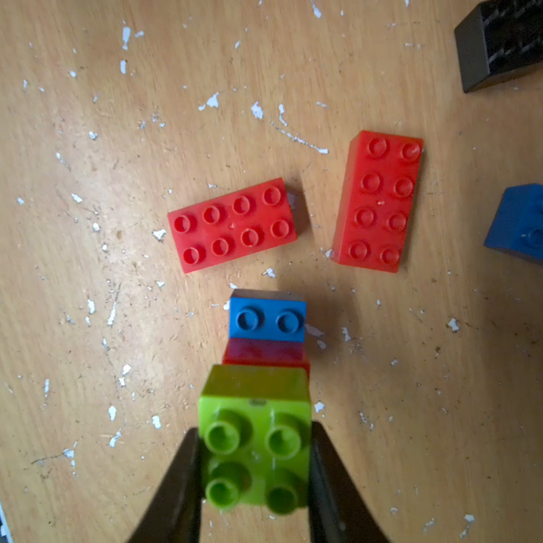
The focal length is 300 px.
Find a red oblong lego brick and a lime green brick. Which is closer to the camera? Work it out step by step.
Red oblong lego brick: at (236, 225), depth ≈ 15.8 cm
Lime green brick: at (254, 402), depth ≈ 8.0 cm
Comparison: 8.0 < 15.8
Answer: lime green brick
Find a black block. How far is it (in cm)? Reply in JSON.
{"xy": [508, 32], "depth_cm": 14.2}
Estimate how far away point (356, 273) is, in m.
0.176
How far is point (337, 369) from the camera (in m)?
0.184
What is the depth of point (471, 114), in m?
0.163
